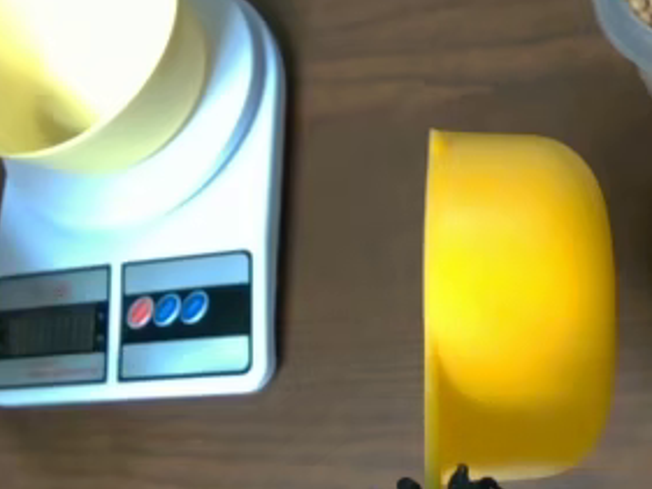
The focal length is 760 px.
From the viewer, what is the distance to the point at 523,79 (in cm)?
34.4

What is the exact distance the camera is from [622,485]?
267 mm

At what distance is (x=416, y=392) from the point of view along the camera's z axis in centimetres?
31.0

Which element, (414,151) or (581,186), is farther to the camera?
(414,151)

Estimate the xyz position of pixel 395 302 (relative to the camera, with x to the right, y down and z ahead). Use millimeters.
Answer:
(31, 26, 328)

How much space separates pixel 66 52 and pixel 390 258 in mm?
187

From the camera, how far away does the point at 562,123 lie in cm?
32.8

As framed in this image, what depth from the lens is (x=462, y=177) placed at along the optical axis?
0.11m

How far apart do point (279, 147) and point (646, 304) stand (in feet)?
0.59

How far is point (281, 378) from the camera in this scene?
33.6 cm

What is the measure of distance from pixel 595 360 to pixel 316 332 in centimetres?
24.4

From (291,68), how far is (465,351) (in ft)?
1.05

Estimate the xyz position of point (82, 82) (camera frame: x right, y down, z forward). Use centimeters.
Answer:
(-11.5, -7.7, 38.1)

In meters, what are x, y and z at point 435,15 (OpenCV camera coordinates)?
(0.055, -0.114, 0.376)

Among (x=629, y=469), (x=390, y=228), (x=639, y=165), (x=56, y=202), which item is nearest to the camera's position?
(x=629, y=469)

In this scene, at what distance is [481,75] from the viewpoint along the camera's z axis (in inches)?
13.92

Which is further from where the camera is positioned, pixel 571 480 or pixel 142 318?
pixel 142 318

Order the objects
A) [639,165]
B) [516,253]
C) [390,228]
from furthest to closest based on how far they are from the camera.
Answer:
1. [390,228]
2. [639,165]
3. [516,253]

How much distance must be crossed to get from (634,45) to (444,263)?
0.627ft

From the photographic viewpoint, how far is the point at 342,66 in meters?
0.39

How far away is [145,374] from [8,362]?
0.08 meters

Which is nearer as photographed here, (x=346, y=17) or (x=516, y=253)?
(x=516, y=253)

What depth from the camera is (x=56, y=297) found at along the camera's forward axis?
14.72 inches
